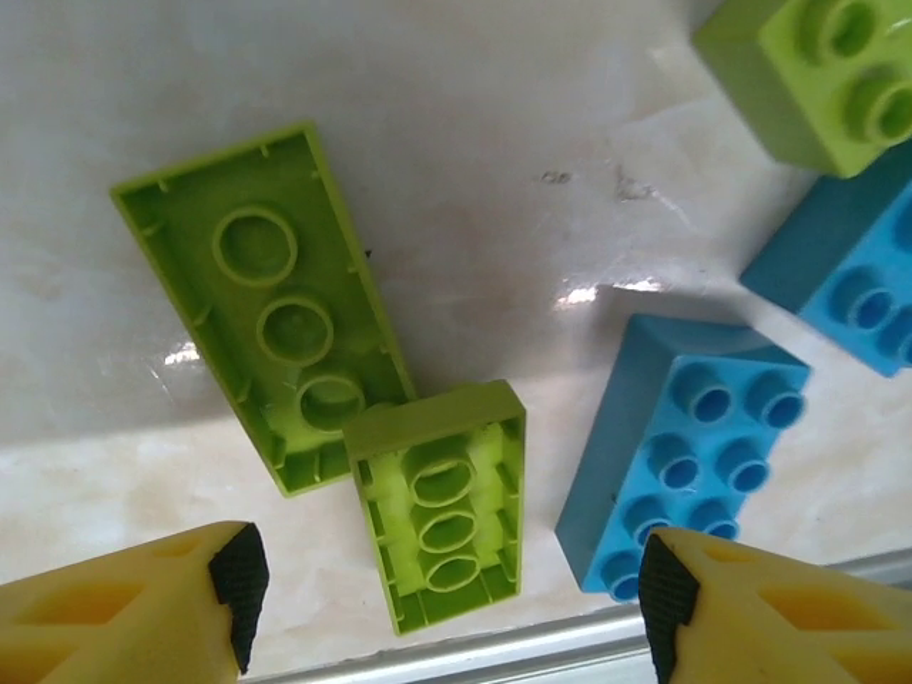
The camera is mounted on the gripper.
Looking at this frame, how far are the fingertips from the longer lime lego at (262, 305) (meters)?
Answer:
0.05 m
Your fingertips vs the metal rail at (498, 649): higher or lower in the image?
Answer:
Higher
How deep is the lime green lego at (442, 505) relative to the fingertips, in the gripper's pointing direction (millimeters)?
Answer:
13 mm
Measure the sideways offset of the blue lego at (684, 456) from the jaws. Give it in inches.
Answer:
Right 2 in
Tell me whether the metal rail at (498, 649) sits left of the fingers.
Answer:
No
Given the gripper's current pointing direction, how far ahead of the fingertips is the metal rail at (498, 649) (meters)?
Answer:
0.04 m
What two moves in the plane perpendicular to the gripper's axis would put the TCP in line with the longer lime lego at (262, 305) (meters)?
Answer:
Left 0.03 m / up 0.04 m
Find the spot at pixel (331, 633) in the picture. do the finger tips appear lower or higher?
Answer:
Higher
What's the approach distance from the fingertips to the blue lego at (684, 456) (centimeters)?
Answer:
2 cm
